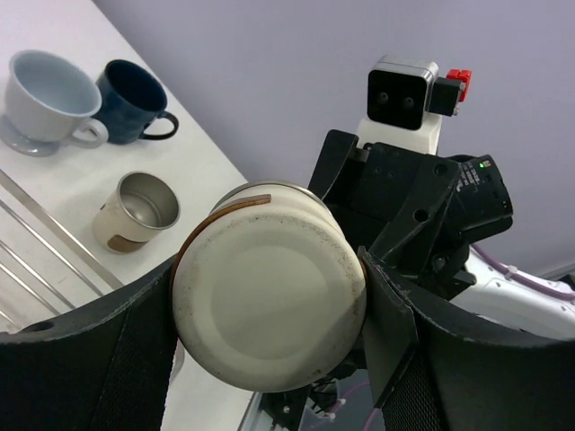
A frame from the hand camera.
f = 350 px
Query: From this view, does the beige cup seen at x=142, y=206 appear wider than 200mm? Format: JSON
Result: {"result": false}
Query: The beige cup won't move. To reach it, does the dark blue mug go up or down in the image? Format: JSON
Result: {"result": "down"}
